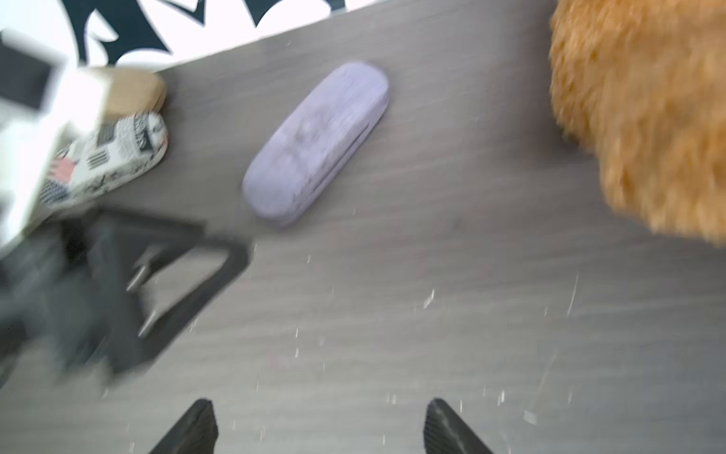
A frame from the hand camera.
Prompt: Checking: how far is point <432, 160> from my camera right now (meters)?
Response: Its depth is about 0.286 meters.

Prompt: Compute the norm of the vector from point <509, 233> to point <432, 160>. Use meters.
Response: Roughly 0.083 meters.

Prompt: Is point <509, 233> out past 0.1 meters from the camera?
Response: yes

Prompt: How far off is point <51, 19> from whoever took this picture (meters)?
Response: Roughly 0.348 meters.

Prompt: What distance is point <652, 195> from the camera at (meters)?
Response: It's about 0.134 meters away.

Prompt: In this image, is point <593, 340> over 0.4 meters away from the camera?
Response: no

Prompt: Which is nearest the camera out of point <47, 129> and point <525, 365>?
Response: Point <47, 129> is closer.

